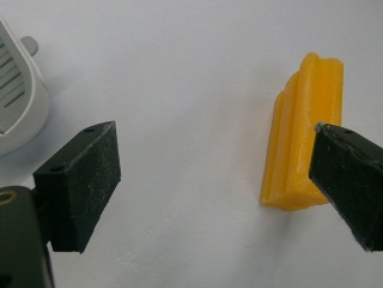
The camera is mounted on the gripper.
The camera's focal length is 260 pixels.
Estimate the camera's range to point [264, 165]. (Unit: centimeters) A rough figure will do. That's 23 centimeters.
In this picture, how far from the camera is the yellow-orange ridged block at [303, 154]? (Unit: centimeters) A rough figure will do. Estimated at 16 centimeters.
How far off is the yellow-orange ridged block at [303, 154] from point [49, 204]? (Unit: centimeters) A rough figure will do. About 14 centimeters, straight-line.
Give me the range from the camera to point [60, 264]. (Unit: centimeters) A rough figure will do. 19 centimeters, roughly.
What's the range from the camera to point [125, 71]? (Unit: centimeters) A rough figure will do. Approximately 26 centimeters.
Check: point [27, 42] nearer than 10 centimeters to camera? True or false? false
